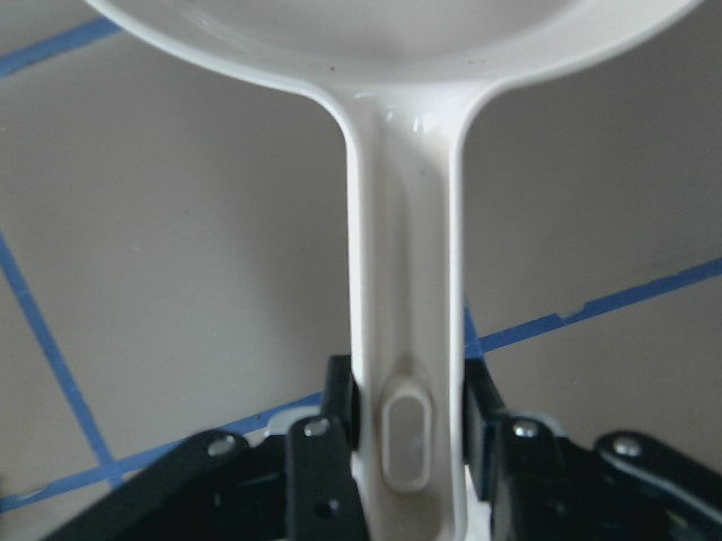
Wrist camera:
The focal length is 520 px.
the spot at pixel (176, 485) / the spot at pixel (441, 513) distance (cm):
8.6
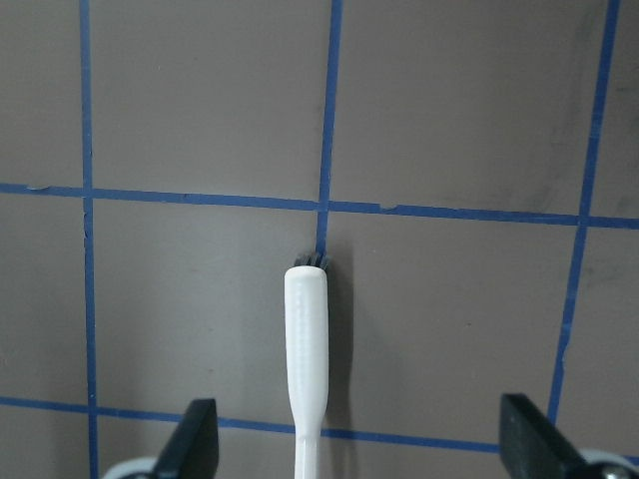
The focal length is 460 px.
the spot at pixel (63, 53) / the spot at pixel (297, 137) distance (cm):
23.6
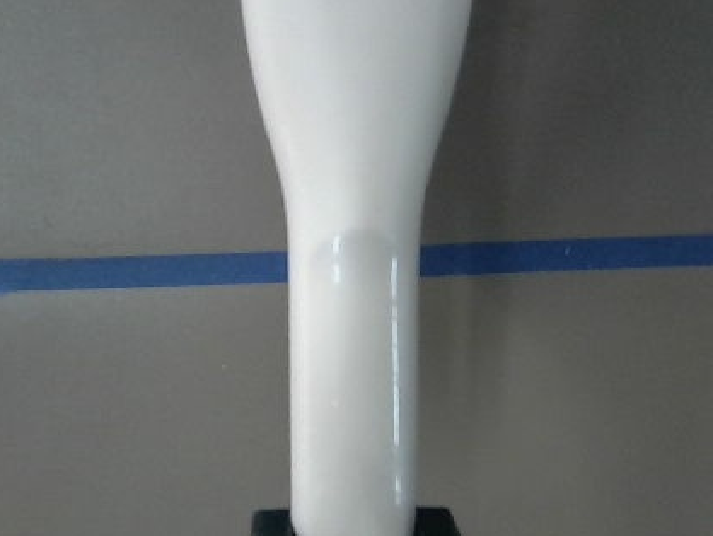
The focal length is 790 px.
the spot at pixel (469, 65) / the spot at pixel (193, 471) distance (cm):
14.6
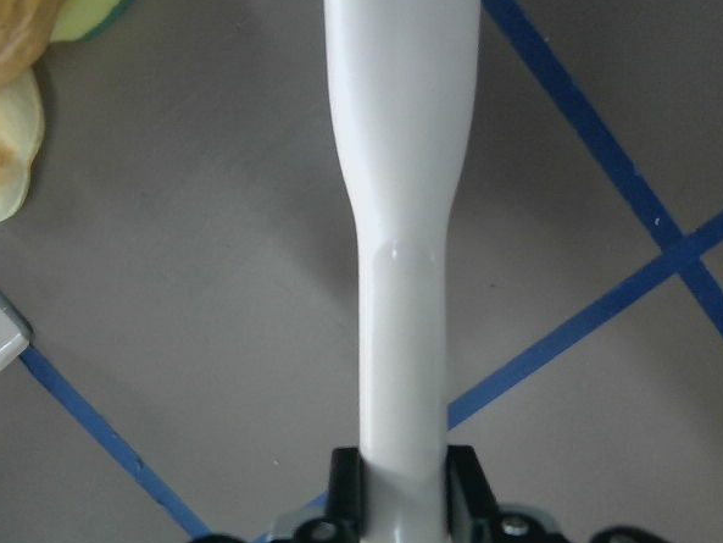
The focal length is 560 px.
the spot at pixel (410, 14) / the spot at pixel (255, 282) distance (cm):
12.6
